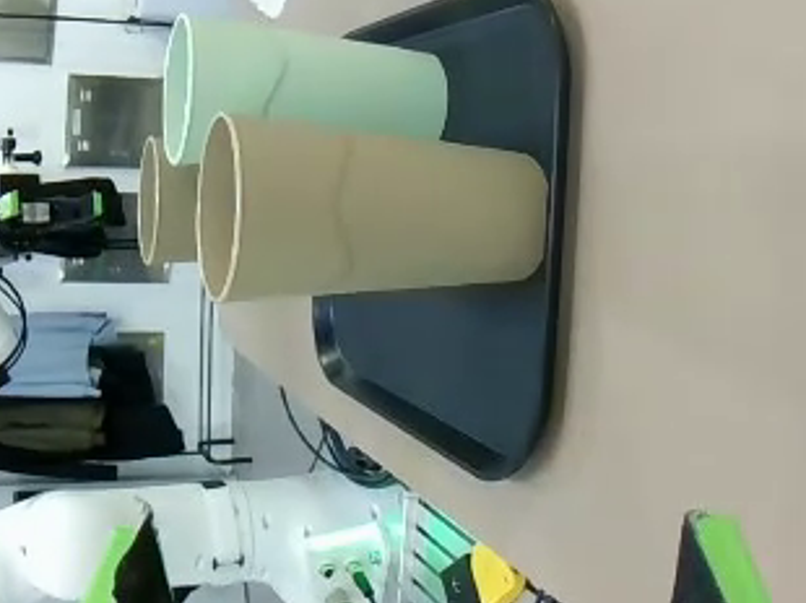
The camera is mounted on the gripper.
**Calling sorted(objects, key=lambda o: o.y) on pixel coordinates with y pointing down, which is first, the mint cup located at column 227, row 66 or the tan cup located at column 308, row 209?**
The mint cup

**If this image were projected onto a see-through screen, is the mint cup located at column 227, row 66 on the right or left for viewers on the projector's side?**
Left

